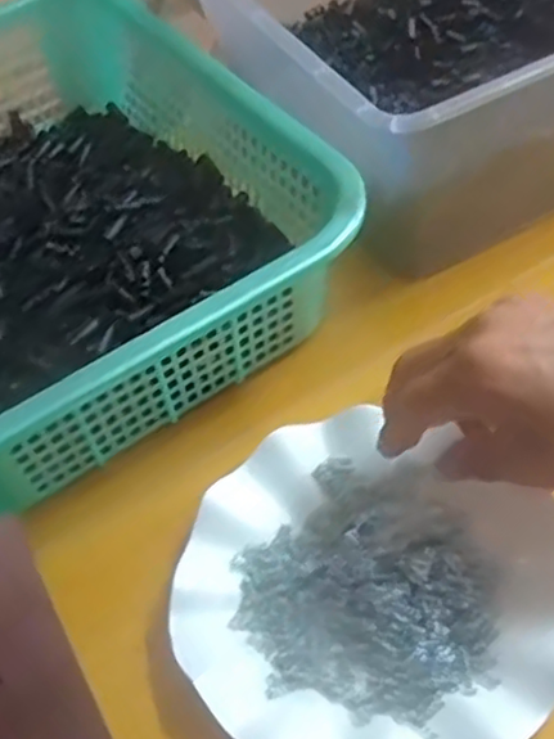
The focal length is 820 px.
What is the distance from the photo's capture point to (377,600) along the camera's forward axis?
37.9 cm

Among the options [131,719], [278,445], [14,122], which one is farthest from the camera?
[14,122]

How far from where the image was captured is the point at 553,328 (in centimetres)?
33.0

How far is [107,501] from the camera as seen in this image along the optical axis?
1.501 feet

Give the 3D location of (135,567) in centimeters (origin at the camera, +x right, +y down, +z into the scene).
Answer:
(-7.4, 10.4, 43.5)

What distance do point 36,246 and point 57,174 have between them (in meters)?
0.106

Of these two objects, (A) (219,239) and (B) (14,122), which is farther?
(B) (14,122)

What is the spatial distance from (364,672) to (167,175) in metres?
0.350

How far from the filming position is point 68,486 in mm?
456

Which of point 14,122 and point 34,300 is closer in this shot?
point 34,300

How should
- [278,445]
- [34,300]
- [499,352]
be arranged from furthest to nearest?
[34,300] > [278,445] > [499,352]

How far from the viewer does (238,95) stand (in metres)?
0.509

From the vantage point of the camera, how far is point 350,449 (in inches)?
17.07

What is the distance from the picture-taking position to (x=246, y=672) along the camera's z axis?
0.373 metres

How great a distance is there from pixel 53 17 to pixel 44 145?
96 millimetres

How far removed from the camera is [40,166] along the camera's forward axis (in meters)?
0.632

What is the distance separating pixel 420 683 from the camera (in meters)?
0.357

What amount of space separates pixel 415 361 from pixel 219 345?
0.123 meters

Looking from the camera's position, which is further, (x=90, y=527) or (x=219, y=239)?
(x=219, y=239)

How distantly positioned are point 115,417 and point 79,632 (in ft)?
0.355

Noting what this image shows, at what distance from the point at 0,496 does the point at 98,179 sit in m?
0.261

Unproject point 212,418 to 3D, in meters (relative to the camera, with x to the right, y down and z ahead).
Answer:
(-0.039, 0.030, 0.497)

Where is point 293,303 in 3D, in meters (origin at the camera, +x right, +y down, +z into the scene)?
(0.010, -0.037, 0.457)
